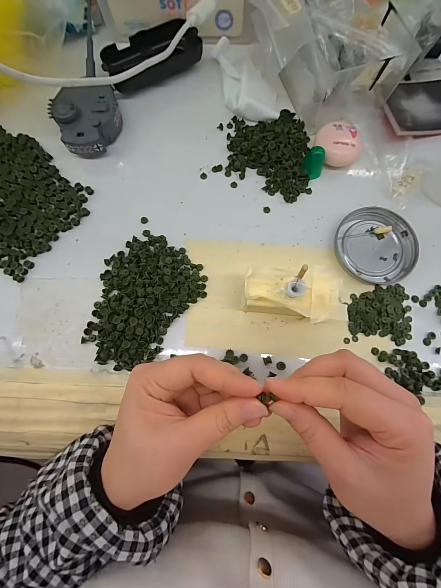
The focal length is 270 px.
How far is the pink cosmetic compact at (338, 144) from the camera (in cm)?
28.5
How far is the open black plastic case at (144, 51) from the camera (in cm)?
30.8
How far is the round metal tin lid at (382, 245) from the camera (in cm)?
27.0
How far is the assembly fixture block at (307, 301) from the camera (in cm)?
24.6
